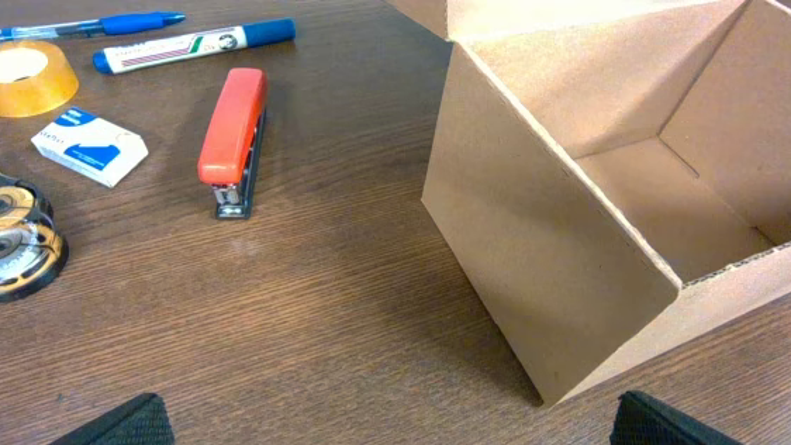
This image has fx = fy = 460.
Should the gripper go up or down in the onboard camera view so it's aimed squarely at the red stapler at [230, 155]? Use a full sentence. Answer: Per the wrist feed, pointing the jaws at the red stapler at [230, 155] needs a move up.
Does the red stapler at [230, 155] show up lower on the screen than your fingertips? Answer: No.
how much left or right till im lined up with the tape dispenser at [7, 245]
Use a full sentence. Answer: Measured sideways from the fingers, the position of the tape dispenser at [7, 245] is 18 cm left.
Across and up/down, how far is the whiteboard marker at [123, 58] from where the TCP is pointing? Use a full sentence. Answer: The alignment correction needed for the whiteboard marker at [123, 58] in the end effector's frame is 18 cm left and 6 cm up.
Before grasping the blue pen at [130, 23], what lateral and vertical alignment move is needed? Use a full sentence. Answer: Aiming the tool tip at the blue pen at [130, 23] without moving forward requires 19 cm left and 8 cm up.
